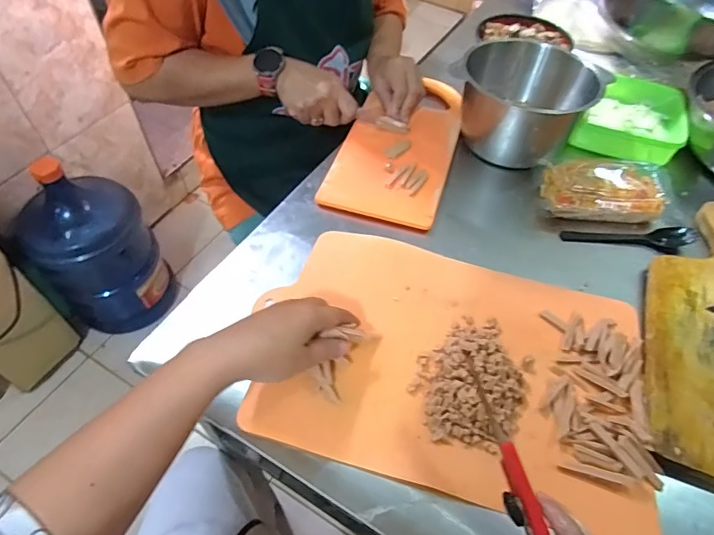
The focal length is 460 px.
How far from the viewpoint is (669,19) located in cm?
62.9

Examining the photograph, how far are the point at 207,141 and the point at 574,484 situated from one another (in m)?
0.704

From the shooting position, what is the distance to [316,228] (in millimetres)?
540

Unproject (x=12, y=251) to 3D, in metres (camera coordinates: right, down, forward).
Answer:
(-0.798, -0.037, 1.065)

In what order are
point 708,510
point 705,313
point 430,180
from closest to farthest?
point 708,510
point 705,313
point 430,180

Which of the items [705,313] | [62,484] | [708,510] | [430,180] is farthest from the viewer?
[430,180]

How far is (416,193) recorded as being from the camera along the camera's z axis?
1.843 ft

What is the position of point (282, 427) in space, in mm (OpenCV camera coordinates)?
(-64, 137, 394)

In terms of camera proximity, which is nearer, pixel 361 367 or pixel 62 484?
pixel 62 484

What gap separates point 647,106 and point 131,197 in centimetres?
106.4

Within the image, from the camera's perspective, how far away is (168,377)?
31.9cm

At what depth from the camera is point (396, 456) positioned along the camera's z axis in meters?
0.380

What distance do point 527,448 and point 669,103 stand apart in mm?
570

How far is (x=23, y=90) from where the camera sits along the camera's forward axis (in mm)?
1005

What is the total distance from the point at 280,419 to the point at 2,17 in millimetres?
1037

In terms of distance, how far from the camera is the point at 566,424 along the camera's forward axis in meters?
0.394

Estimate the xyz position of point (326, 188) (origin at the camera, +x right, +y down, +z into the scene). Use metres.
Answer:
(-0.038, -0.098, 0.568)

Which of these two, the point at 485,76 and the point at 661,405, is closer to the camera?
the point at 661,405

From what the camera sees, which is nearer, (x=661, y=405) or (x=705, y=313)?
(x=661, y=405)

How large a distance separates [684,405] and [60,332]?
1336 millimetres

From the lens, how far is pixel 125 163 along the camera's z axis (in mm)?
1321

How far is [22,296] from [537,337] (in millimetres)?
1062

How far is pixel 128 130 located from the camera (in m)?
1.280
